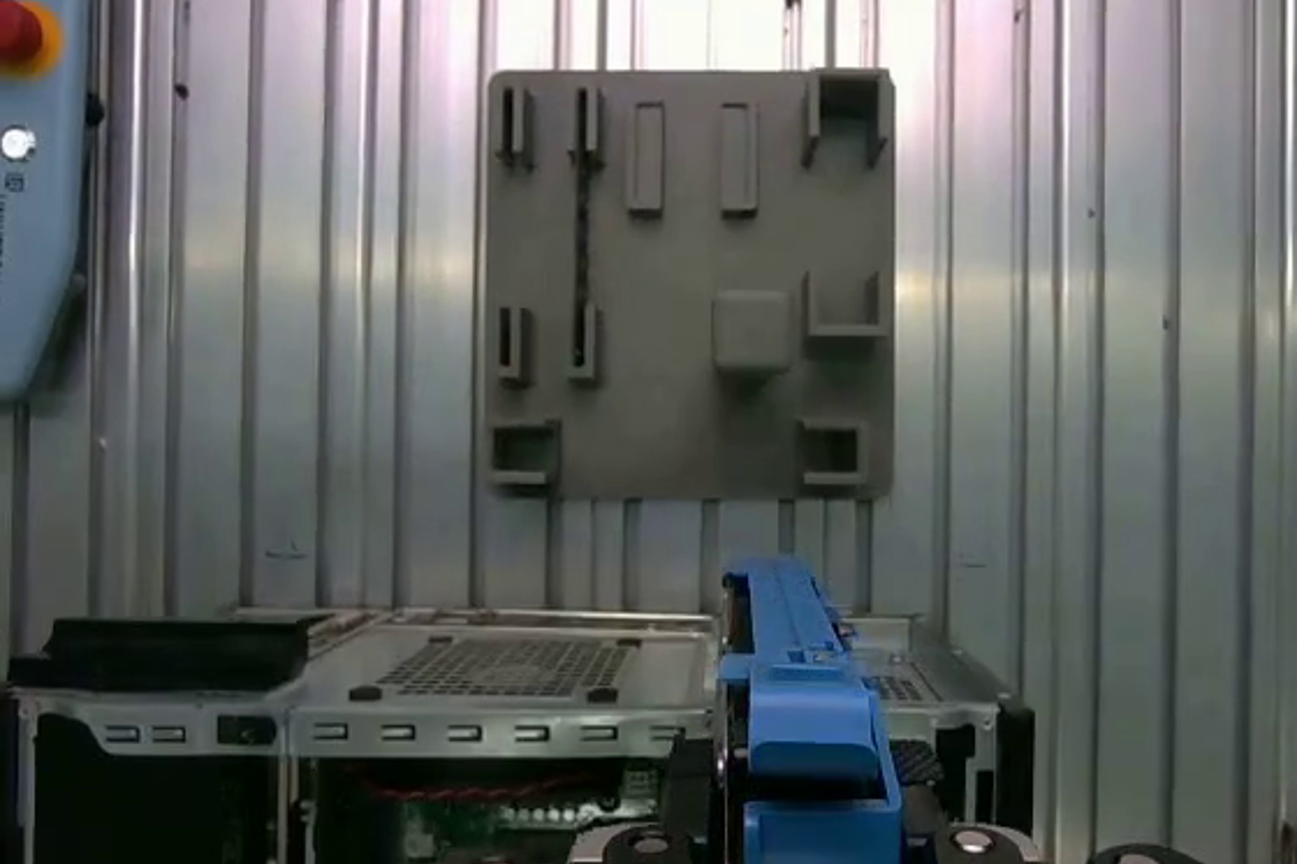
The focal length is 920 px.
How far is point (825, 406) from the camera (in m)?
0.468
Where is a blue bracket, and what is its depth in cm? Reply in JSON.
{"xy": [821, 818], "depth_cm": 12.4}
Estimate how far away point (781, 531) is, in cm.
47.8
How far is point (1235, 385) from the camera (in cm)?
47.9
